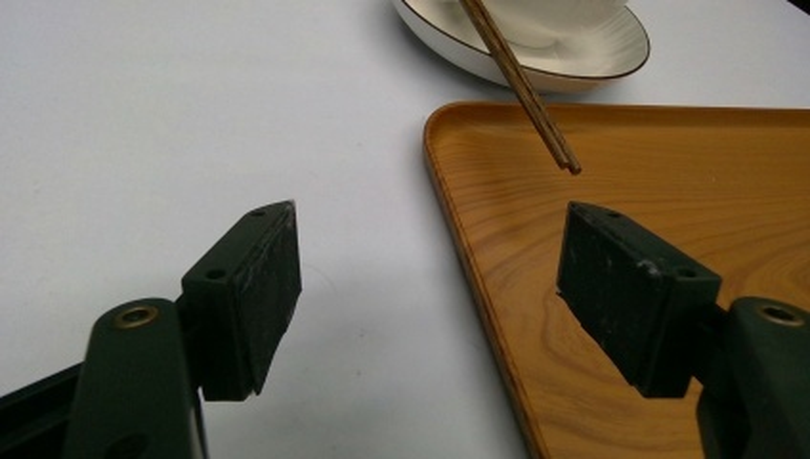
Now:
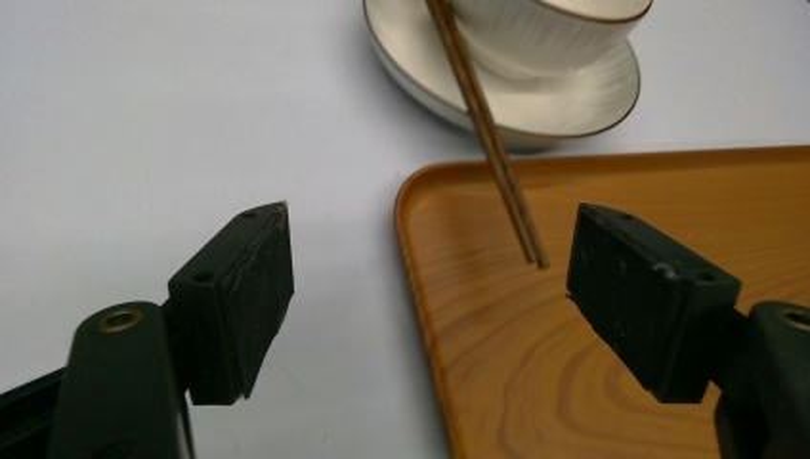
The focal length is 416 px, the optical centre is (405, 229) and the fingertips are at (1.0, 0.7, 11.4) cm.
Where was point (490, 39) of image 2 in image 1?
[507, 2]
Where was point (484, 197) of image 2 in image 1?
[508, 136]
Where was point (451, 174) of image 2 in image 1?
[476, 114]
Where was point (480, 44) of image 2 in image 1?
[499, 10]
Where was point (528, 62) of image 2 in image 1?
[544, 21]
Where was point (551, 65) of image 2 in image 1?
[564, 24]
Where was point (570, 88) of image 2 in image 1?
[583, 48]
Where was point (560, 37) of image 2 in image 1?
out of view
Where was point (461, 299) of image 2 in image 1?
[493, 218]
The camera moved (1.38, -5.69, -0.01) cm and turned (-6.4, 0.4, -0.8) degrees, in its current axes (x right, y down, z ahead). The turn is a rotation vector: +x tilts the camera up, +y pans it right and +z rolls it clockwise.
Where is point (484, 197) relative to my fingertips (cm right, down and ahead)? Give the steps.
Same point in image 1: (508, 136)
Lens distortion: small
With the camera's turn undone = (508, 136) rotated by (6.4, -0.4, 0.8) degrees = (510, 87)
Parallax in y = 87 - 197 = -110 px
Pixels from centre = 87 - 229 = -142 px
Depth = (focal length * move down - pixels from centre * move ahead) / parallax = (416 * (-5.69) - (-142) * (-0.01)) / (-110) = (-2367.04 - 1.42) / (-110) = -2368.46 / (-110) = 21.5 cm
Right of the camera = (x - centre x) * depth / focal length = (484 - 405) * 21.5 / 416 = 4.1 cm
Down from the camera = (y - centre y) * depth / focal length = (197 - 229) * 21.5 / 416 = -1.7 cm
Offset = (right, down, depth) - fingertips = (4.1, -1.7, 21.5) - (1.0, 0.7, 11.4) = (3.1, -2.4, 10.1) cm
Would closing now pinch that exact spot? no
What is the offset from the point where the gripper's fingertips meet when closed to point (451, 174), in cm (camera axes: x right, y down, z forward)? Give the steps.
Same point in image 1: (476, 114)
Lens distortion: small
With the camera's turn undone = (476, 114) rotated by (6.4, -0.4, 0.8) degrees = (478, 63)
Parallax in y = 63 - 174 = -111 px
Pixels from centre = 63 - 229 = -166 px
Depth = (focal length * move down - pixels from centre * move ahead) / parallax = (416 * (-5.69) - (-166) * (-0.01)) / (-111) = (-2367.04 - 1.66) / (-111) = -2368.7 / (-111) = 21.3 cm
Right of the camera = (x - centre x) * depth / focal length = (451 - 405) * 21.3 / 416 = 2.4 cm
Down from the camera = (y - centre y) * depth / focal length = (174 - 229) * 21.3 / 416 = -2.8 cm
Offset = (right, down, depth) - fingertips = (2.4, -2.8, 21.3) - (1.0, 0.7, 11.4) = (1.4, -3.5, 9.9) cm
Would closing now pinch that exact spot? no
